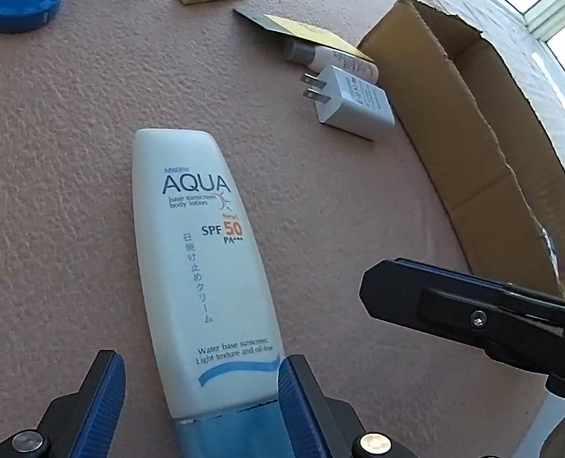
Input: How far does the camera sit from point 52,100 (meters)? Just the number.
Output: 0.160
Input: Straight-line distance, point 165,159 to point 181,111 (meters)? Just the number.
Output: 0.052
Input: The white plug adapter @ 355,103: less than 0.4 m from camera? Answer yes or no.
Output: Yes
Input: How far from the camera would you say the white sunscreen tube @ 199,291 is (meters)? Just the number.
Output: 0.136
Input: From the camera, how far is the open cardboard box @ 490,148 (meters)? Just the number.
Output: 0.245
